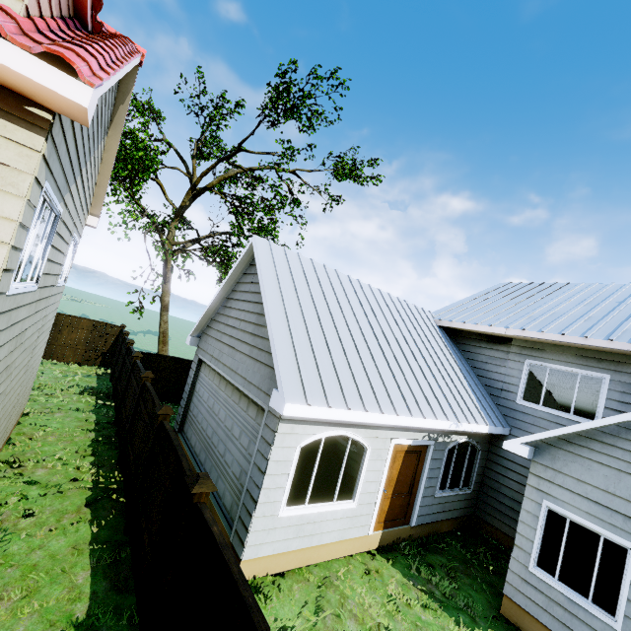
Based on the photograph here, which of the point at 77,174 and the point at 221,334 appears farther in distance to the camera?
the point at 221,334

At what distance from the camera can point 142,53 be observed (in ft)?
22.4

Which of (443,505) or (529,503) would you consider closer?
(529,503)

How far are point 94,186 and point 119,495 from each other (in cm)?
806

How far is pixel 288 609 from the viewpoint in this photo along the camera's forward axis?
17.6 feet

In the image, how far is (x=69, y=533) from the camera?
221 inches

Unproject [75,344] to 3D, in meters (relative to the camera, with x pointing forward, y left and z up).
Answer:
(16.16, 12.29, -1.49)

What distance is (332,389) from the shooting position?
19.6ft

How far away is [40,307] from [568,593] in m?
11.4

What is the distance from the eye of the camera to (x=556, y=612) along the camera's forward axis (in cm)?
580

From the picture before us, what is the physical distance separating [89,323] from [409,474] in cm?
1685

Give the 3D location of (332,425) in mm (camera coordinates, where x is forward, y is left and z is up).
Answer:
(6336, -346, -2208)

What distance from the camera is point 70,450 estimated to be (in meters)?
8.26

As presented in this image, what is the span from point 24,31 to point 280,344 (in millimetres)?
4860

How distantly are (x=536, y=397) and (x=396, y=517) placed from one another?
551cm

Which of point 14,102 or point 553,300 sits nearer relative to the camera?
point 14,102

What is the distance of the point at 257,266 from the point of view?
745 cm

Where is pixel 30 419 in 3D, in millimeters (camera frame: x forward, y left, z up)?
(9273, 8390, -3057)

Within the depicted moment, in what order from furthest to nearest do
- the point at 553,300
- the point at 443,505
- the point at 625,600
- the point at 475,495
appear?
the point at 553,300 → the point at 475,495 → the point at 443,505 → the point at 625,600

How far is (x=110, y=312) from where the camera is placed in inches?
2047

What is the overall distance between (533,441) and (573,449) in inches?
25.3

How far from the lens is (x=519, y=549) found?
255 inches

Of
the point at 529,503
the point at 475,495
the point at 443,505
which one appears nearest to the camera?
the point at 529,503
